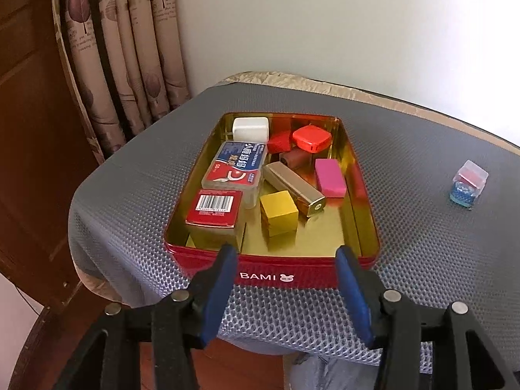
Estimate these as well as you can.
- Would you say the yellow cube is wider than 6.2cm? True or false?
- false
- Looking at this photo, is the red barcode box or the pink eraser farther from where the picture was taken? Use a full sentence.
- Depth comparison of the red barcode box and the pink eraser: the farther is the pink eraser.
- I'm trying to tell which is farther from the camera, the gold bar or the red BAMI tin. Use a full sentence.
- Looking at the gold bar and the red BAMI tin, the one further back is the gold bar.
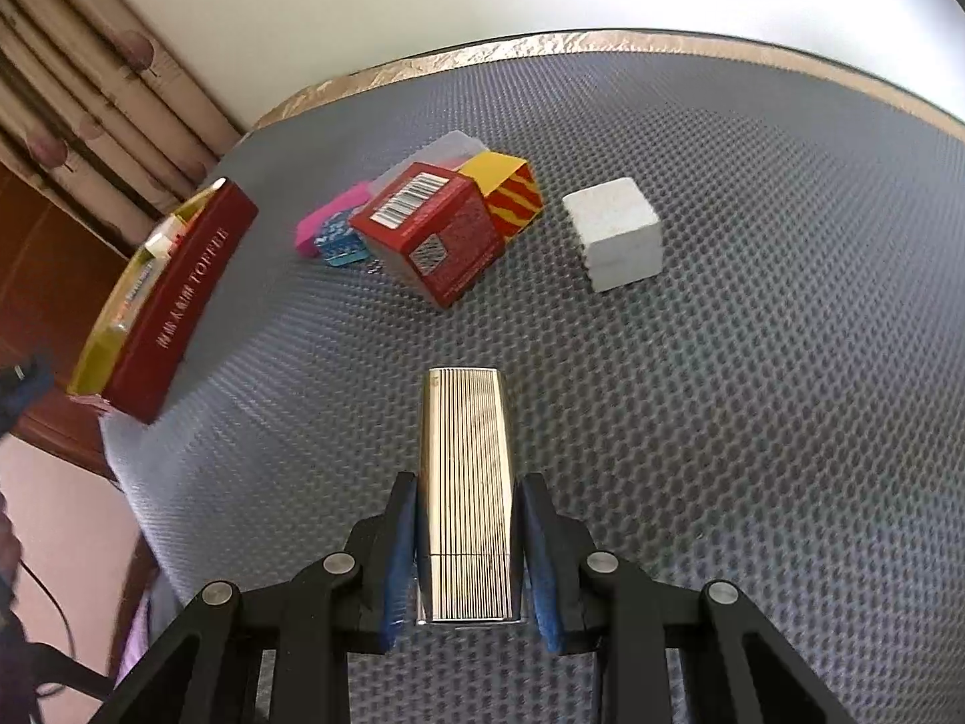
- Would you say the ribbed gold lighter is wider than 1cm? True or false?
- true
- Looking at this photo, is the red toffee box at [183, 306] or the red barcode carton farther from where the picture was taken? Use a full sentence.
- Depth comparison of the red toffee box at [183, 306] and the red barcode carton: the farther is the red toffee box.
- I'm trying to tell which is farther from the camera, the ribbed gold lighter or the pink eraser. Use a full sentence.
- Looking at the ribbed gold lighter and the pink eraser, the one further back is the pink eraser.
